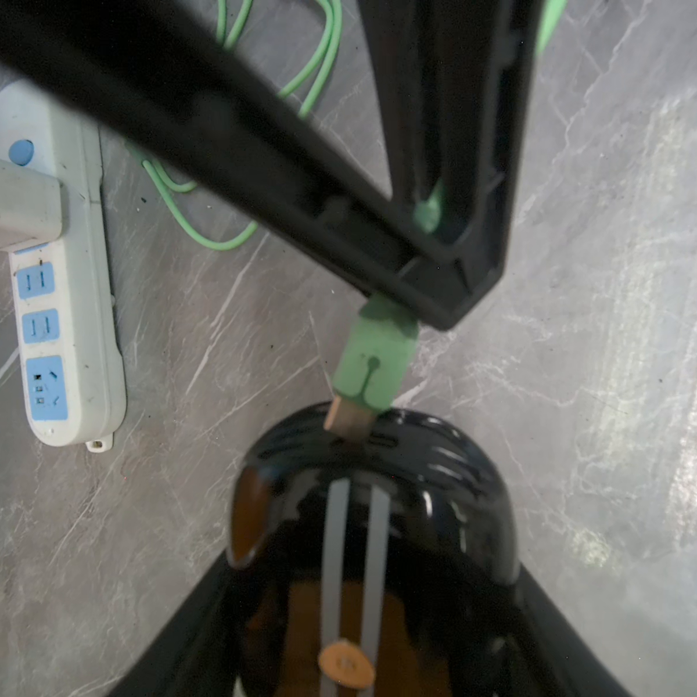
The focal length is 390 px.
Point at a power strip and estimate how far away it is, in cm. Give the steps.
Location: (68, 338)
Edge pixels: (10, 272), (108, 261)
Apparent size = sqrt((108 - 10)**2 + (272 - 261)**2) = 99 px
Physical size ~ 5.5 cm
Distance from the camera = focal length * physical size / apparent size = 390 * 5.5 / 99 = 21.7 cm
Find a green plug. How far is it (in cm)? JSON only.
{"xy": [376, 363], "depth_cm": 6.3}
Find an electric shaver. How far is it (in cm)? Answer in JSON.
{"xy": [363, 513], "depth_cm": 6.1}
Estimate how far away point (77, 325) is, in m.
0.213
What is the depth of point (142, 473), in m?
0.235
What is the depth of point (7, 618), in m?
0.300
